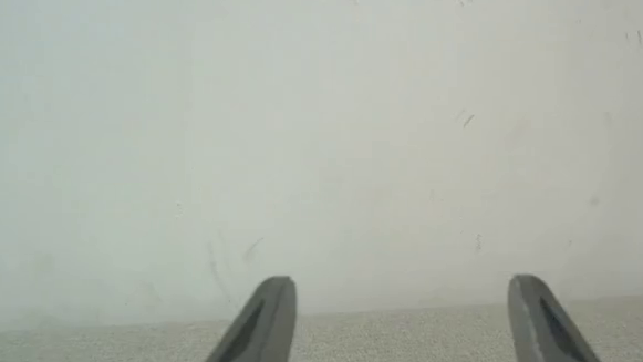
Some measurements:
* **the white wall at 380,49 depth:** 48.0 cm.
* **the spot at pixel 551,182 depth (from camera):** 53.0 cm.
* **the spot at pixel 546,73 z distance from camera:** 49.3 cm.
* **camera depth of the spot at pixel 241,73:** 48.2 cm.
